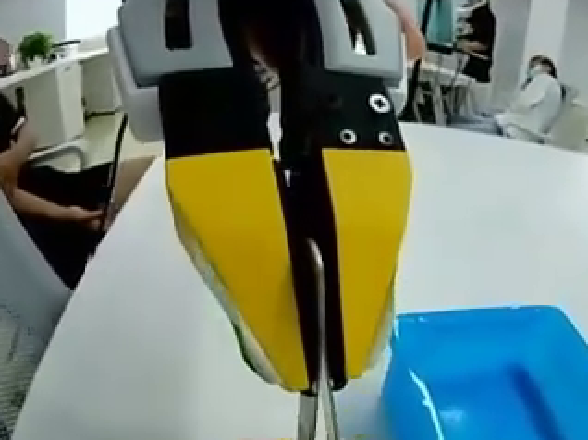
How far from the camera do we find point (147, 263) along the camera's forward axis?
12.29 inches

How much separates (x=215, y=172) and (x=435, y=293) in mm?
265

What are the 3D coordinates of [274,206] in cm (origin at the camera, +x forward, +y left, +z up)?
(7.3, 0.4, 0.3)

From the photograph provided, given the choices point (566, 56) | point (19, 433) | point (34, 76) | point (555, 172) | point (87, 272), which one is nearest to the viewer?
point (19, 433)

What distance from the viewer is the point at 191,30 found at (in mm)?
84

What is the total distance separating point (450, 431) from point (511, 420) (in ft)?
0.142

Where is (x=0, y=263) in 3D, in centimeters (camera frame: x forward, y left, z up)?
(22.5, 21.4, -2.3)

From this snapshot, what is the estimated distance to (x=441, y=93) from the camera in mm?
2234

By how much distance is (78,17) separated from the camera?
3720 millimetres

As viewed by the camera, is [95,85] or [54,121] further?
[95,85]

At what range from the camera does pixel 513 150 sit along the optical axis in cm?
70.5

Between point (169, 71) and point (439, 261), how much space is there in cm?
30.8

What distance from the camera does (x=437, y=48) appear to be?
175.0 centimetres

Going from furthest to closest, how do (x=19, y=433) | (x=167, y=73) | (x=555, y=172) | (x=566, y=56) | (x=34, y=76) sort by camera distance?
(x=566, y=56), (x=34, y=76), (x=555, y=172), (x=19, y=433), (x=167, y=73)

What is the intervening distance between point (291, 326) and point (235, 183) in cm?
2.8

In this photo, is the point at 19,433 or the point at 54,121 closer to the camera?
the point at 19,433

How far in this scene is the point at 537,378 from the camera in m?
0.204

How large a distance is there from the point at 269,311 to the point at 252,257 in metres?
0.010

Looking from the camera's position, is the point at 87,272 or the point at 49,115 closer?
the point at 87,272

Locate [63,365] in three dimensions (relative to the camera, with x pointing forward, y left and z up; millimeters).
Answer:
(211, 153, -88)

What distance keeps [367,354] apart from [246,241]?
0.104ft

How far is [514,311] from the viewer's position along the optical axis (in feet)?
0.660

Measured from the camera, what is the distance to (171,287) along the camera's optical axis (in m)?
0.287
